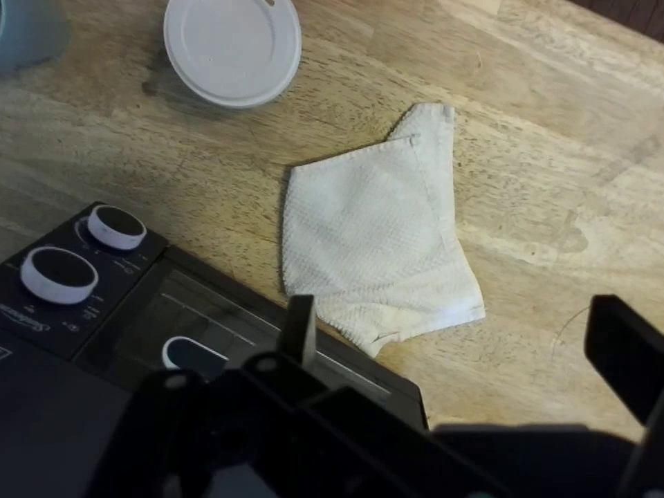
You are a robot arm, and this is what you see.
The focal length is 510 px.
1. dist the handle located at [190, 353] to point [636, 61]?
47.2 centimeters
2. dist the door located at [207, 301] to the folded white cloth located at [375, 221]?
17.0 centimeters
3. dist point [558, 158] to point [189, 211]?
36.3 centimeters
